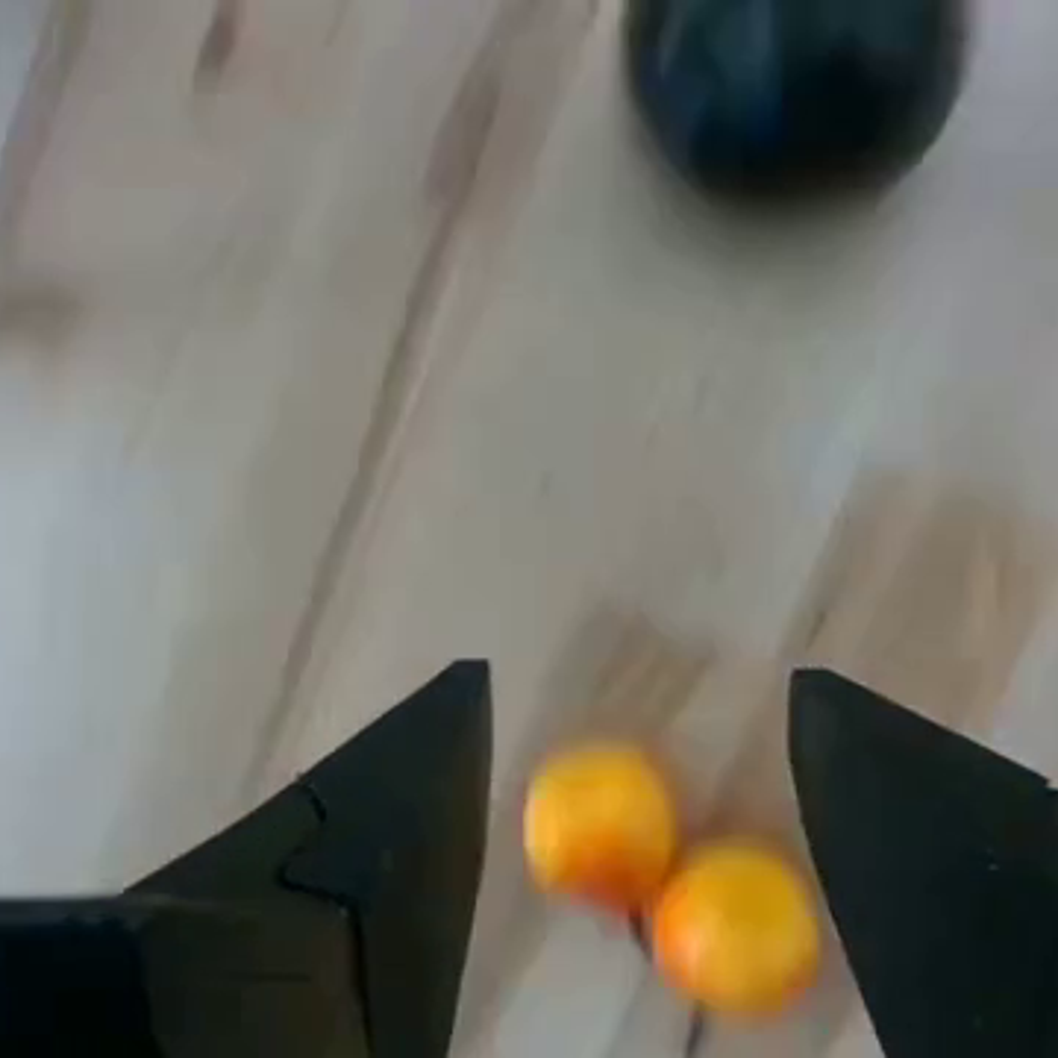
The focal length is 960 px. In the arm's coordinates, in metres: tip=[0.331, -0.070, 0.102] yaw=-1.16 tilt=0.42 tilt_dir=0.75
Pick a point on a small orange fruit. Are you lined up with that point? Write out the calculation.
Small orange fruit: pixel (601, 812)
Where the gripper would land: (670, 647)
Gap right in the image: about -0.012 m
Gap up in the image: about -0.030 m
Image right, in the arm's axes = (cos(yaw), sin(yaw)) = (cos(-1.16), sin(-1.16)) = (0.399, -0.917)
Image up, in the arm's axes = (-sin(yaw), cos(yaw)) = (0.917, 0.399)
Move = gap right * image right + gap up * image up = -0.012 * (0.399, -0.917) + (-0.030) * (0.917, 0.399) = (-0.032, -0.001) m
New position = tip + move = (0.331, -0.070) + (-0.032, -0.001) = (0.299, -0.071) m
Distance to move = sqrt((-0.032)^2 + (-0.001)^2) = 0.032 m
Lined up (within 0.02 m)? 0.032 >= 0.02, so no
